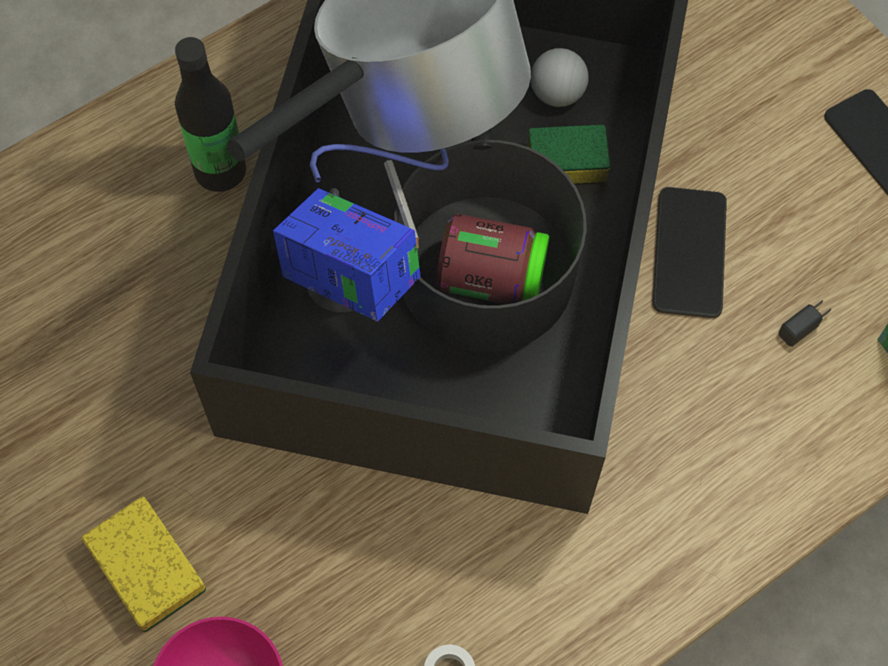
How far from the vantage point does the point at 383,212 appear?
1.661m

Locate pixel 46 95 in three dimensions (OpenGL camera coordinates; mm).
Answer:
(-667, 399, -2471)

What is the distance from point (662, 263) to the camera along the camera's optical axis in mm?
1630

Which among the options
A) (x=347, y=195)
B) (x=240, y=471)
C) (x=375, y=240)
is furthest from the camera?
(x=347, y=195)

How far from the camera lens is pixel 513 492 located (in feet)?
4.937

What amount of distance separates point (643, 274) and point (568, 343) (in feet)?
0.401

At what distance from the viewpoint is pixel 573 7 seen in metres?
1.717

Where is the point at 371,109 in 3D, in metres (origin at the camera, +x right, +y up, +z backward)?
(-0.072, 0.222, -1.459)

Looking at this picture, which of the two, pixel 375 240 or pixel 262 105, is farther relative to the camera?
pixel 262 105

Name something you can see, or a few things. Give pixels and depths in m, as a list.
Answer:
- sponge (574, 150): 1.656 m
- phone (690, 252): 1.636 m

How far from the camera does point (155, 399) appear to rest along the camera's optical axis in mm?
1566

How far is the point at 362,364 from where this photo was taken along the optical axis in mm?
1582

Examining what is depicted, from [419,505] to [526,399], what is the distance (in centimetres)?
16.3

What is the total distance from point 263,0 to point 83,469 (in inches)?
49.36

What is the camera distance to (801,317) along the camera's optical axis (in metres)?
1.581

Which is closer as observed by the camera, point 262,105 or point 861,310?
point 861,310

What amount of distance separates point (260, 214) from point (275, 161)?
6.2 cm

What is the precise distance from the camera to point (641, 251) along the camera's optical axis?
1.453 meters
